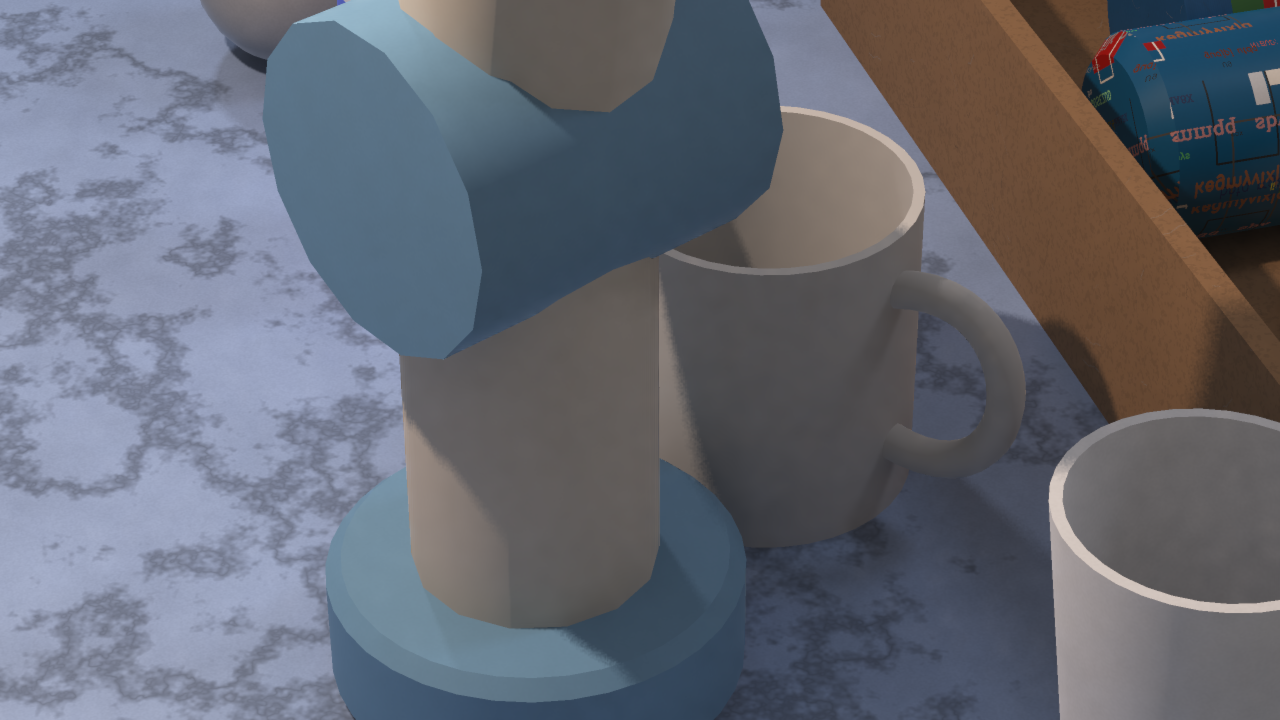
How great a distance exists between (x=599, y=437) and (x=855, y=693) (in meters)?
0.108

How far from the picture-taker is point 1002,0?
3.001 feet

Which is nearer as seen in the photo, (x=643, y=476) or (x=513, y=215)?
(x=513, y=215)

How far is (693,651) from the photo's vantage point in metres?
0.748

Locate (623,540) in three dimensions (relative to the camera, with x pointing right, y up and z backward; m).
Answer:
(-0.004, -0.043, -0.746)

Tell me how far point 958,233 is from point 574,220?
30.3 cm

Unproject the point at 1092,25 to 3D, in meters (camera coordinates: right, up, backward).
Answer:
(0.150, 0.111, -1.048)

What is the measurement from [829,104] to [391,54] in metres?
0.377

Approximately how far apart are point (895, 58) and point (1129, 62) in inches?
4.24

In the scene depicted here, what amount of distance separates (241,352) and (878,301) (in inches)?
8.04

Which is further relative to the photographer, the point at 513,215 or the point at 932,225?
the point at 932,225

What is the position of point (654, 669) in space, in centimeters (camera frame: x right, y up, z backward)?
(0.3, -7.3, -74.2)

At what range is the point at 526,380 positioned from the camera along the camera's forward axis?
27.86 inches

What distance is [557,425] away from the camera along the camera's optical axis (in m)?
0.715

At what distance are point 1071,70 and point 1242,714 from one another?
0.386 m

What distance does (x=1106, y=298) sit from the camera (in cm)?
85.9

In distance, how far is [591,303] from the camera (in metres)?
0.701

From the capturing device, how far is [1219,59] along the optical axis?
90.6 cm

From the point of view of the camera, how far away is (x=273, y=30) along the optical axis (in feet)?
3.286

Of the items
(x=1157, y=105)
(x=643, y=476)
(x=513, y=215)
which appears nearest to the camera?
(x=513, y=215)

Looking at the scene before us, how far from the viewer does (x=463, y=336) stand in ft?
2.209

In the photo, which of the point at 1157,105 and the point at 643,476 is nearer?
the point at 643,476

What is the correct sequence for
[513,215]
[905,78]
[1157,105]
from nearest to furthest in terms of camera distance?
[513,215] < [1157,105] < [905,78]
